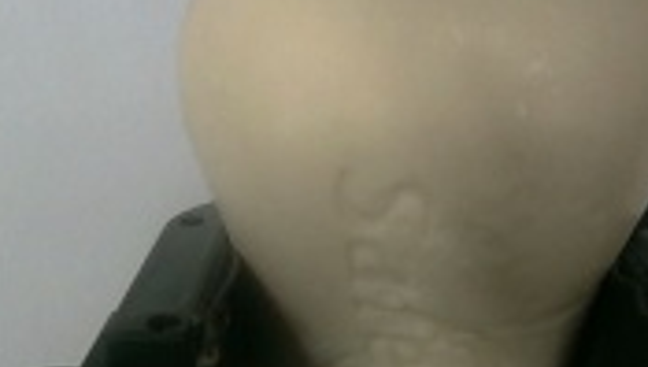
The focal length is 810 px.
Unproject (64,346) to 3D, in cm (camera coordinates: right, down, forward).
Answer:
(-5.1, 3.2, 15.6)

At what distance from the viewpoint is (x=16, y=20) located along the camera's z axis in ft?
0.479

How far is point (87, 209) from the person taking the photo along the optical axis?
15.2 cm

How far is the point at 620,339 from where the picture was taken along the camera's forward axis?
0.270ft

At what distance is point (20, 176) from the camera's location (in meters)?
0.150

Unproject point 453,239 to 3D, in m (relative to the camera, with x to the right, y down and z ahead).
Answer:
(0.010, 0.005, 0.064)

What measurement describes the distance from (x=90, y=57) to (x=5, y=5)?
0.017 m

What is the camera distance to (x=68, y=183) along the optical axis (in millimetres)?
151

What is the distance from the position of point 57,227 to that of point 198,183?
0.028 metres

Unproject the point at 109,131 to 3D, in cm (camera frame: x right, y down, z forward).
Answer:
(-4.0, -0.9, 14.9)

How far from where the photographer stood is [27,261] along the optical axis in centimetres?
15.3

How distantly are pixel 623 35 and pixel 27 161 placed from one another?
118 millimetres

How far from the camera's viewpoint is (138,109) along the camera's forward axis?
0.149 metres

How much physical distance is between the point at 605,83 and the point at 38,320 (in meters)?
0.126

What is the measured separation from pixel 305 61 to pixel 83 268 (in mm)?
104

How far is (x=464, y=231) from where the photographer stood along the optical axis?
64mm

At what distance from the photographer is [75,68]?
148 millimetres
